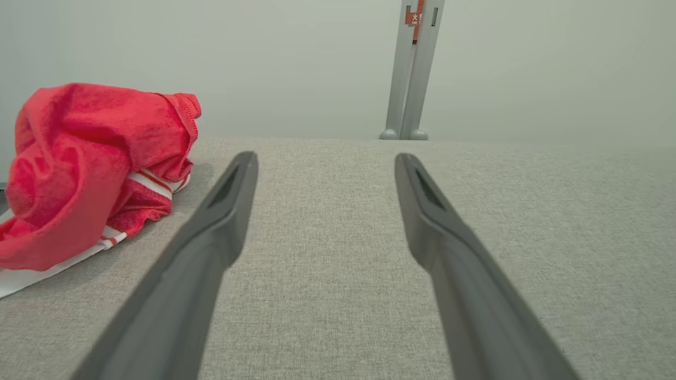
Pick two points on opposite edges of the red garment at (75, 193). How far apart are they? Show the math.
Real span ≈ 13.1 cm
Edges: (69, 258), (87, 84)
Apparent span = √((87 - 69)² + (258 - 84)²) = 175 px
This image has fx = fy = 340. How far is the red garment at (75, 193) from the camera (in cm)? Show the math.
Depth = focal length · real span / apparent span = 340 · 13.1 / 175 = 25.5 cm
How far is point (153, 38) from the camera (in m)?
0.657
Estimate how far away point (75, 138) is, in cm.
24.8
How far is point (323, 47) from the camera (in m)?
0.675
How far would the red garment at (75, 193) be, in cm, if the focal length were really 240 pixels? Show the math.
Depth = focal length · real span / apparent span = 240 · 13.1 / 175 = 18.0 cm
